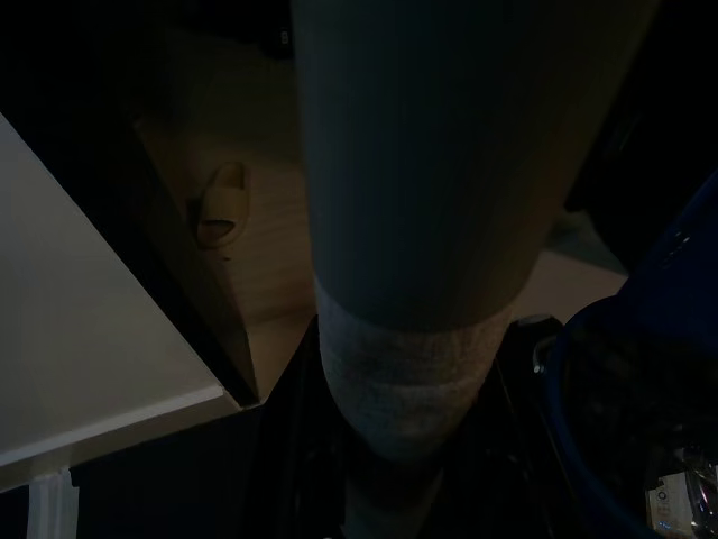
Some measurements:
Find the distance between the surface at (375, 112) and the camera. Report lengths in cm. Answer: It's about 6.6 cm away.
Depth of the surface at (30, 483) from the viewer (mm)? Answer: 677 mm, roughly.
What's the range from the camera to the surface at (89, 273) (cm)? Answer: Roughly 40.5 cm.
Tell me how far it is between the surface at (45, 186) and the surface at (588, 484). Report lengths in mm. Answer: Around 530 mm, point to point.
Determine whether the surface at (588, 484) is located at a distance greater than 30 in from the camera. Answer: No
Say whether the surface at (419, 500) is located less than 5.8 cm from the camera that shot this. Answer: No
